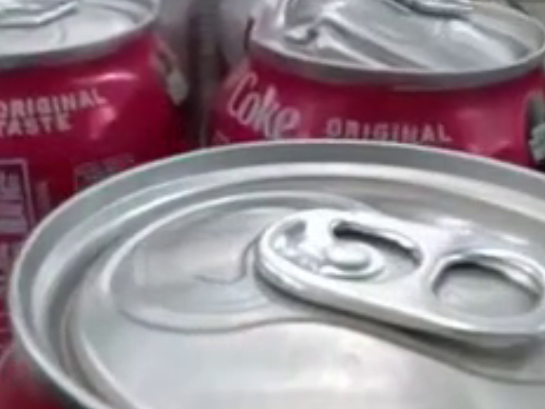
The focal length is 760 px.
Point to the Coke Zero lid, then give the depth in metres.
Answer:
(365, 316), 0.070 metres

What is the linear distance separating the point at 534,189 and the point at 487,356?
0.032 m

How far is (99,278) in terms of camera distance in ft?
0.246

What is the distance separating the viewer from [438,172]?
0.315ft

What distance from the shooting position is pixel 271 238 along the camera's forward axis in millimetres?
79

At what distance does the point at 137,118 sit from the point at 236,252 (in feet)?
0.231

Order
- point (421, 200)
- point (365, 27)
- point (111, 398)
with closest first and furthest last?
point (111, 398) → point (421, 200) → point (365, 27)

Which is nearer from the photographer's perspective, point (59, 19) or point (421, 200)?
point (421, 200)

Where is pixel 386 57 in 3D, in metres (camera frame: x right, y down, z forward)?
(0.020, -0.025, 0.136)

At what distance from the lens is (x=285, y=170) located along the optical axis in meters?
0.095

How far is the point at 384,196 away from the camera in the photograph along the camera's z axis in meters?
0.092

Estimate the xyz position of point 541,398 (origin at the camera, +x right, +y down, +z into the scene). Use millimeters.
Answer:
(22, 16, 62)

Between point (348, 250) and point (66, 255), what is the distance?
0.029 meters

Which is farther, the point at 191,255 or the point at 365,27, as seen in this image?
the point at 365,27

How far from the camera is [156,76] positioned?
150 millimetres

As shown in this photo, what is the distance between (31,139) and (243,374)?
0.285ft

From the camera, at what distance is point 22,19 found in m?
0.148

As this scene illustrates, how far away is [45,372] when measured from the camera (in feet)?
0.197
